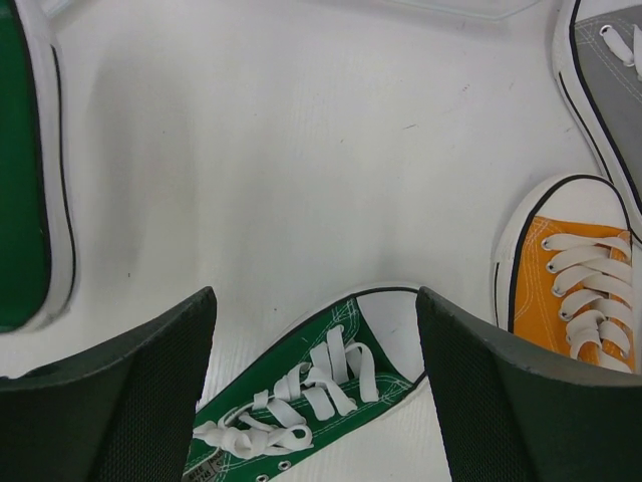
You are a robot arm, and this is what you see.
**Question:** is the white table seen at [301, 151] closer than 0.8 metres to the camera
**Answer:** yep

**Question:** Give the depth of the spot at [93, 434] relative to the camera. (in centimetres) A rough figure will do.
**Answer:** 7 centimetres

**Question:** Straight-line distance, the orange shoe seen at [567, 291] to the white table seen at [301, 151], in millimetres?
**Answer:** 236 millimetres

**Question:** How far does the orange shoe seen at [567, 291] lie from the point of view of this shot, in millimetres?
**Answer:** 265 millimetres

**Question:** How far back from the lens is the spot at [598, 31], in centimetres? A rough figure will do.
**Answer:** 32 centimetres

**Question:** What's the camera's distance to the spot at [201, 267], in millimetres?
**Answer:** 338 millimetres

